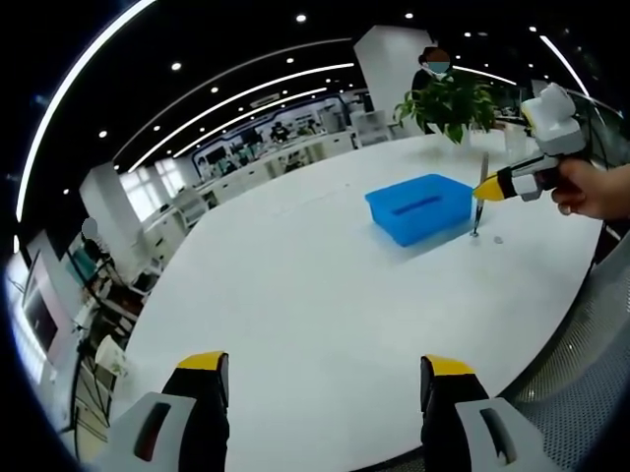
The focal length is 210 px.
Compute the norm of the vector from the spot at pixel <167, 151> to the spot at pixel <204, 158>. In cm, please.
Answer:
118.6
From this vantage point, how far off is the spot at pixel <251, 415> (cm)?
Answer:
15.7
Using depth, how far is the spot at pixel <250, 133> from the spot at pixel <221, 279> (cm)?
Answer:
527.4
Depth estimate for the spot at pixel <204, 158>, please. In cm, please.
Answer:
422.9
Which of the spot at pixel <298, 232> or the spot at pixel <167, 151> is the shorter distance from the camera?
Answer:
spot at pixel <298, 232>
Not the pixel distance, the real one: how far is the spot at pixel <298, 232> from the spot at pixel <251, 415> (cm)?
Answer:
35.2
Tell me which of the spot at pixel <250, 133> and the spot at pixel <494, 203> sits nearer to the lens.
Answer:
spot at pixel <494, 203>
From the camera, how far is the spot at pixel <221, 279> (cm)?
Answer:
38.2
